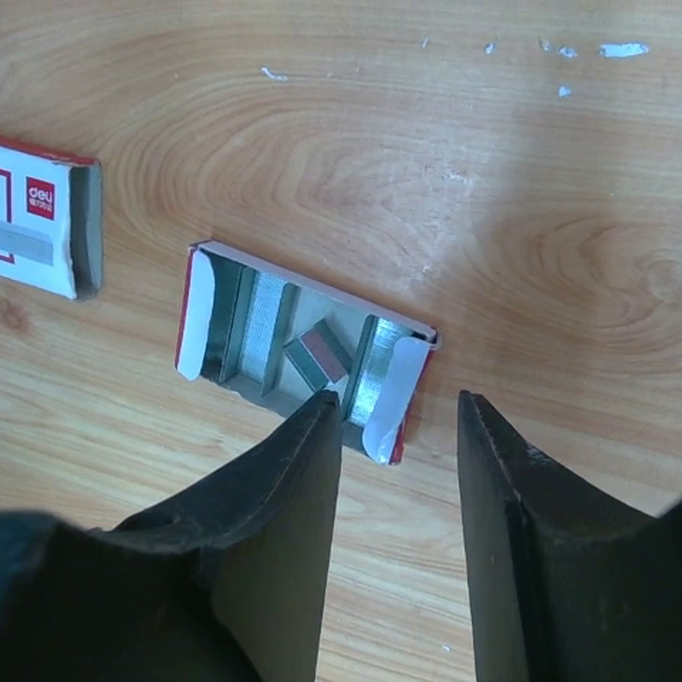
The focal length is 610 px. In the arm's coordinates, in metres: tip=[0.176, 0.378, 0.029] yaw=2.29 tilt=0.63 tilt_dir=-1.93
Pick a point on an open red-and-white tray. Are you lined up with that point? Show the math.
Open red-and-white tray: at (208, 291)
Where the gripper would land if it went straight down: (383, 400)
Error right in the picture: about -0.048 m
Error up in the picture: about 0.026 m
Picture right, in the arm's axes = (cos(yaw), sin(yaw)) = (cos(2.29), sin(2.29)) = (-0.659, 0.752)
Picture up, in the arm's axes = (-sin(yaw), cos(yaw)) = (-0.752, -0.659)
Move = error right * picture right + error up * picture up = -0.048 * (-0.659, 0.752) + 0.026 * (-0.752, -0.659) = (0.012, -0.053) m
Goal = tip + move = (0.176, 0.378) + (0.012, -0.053) = (0.188, 0.325) m
Length of the move = sqrt(0.012^2 + (-0.053)^2) = 0.054 m
Lined up (within 0.02 m)? 0.054 >= 0.02, so no
